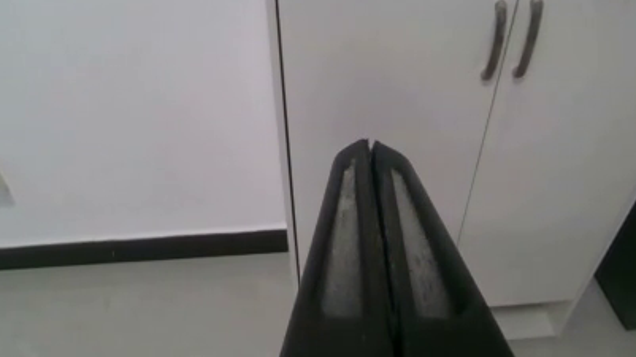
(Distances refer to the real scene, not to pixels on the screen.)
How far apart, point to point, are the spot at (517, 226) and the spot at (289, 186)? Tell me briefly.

Around 0.309 m, point to point.

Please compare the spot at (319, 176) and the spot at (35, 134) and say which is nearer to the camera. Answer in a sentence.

I'd say the spot at (319, 176).

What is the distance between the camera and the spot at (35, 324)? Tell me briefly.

Approximately 0.927 m.

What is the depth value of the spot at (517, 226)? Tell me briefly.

Roughly 0.664 m.

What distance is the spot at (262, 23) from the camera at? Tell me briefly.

Around 0.699 m.

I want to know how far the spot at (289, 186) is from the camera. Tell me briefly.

Maybe 0.567 m.

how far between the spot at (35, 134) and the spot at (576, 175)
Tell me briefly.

Around 0.763 m, point to point.

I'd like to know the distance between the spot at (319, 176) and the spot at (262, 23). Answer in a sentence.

My estimate is 0.259 m.

